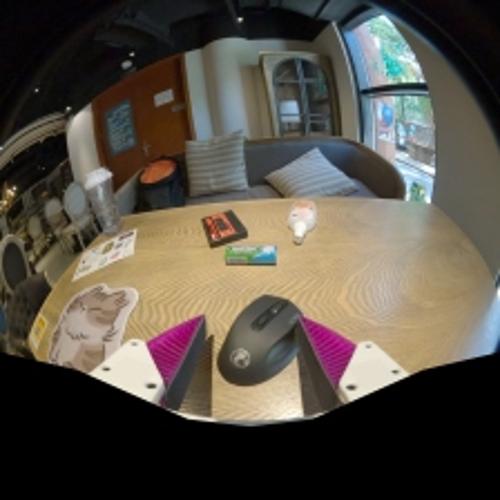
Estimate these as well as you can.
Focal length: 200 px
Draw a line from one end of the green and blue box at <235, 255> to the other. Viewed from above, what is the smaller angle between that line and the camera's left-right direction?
10°.
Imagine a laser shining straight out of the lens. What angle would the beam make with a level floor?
36°.
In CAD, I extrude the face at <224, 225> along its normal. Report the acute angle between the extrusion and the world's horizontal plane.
90°.
